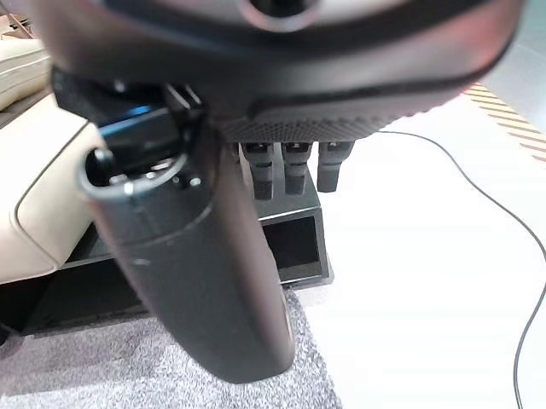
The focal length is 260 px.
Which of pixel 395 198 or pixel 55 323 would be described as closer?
pixel 55 323

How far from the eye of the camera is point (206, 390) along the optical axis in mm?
422

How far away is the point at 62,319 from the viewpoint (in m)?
0.511

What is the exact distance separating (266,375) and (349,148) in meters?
0.103

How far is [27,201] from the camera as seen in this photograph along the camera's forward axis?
38.4 centimetres

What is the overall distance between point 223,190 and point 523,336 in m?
0.540

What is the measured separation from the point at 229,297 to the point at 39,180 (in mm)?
497

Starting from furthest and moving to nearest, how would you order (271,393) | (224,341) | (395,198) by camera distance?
(395,198) → (271,393) → (224,341)

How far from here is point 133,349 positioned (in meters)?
0.496

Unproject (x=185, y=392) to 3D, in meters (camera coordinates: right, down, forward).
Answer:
(-0.144, 0.298, 0.425)

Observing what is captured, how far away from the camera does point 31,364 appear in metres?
0.520

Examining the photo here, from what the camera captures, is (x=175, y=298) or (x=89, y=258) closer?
(x=175, y=298)

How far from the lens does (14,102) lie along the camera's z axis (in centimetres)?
70.5

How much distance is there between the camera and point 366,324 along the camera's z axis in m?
0.452

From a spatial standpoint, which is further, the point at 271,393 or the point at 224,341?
the point at 271,393

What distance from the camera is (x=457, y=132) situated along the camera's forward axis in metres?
0.831

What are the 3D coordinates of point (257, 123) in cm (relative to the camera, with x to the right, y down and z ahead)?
(-0.4, -2.3, 6.5)

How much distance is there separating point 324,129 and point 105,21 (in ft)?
0.171

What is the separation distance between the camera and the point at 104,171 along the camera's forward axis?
0.198 feet

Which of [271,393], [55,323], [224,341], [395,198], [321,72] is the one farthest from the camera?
[395,198]

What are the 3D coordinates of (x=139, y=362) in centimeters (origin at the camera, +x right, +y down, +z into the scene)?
(-24.6, 27.8, 47.6)
